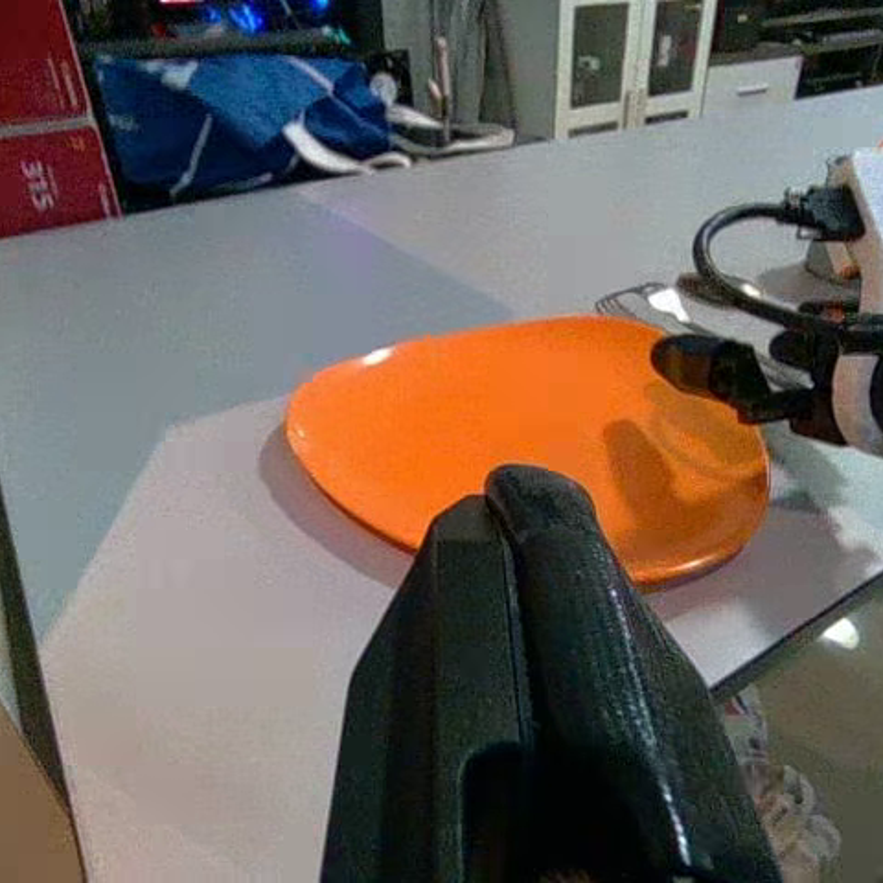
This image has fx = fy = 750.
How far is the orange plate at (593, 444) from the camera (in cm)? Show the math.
Actual span ≈ 23.2 cm
Edge pixels: (293, 400), (768, 471)
Span in pixels = √((768 − 293)² + (471 − 400)²) = 480 px
Depth = focal length × actual span ÷ span in pixels = 750 × 23.2 ÷ 480 = 36.2 cm
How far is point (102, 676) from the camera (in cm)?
25.5
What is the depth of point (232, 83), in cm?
84.4
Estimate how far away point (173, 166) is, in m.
0.850
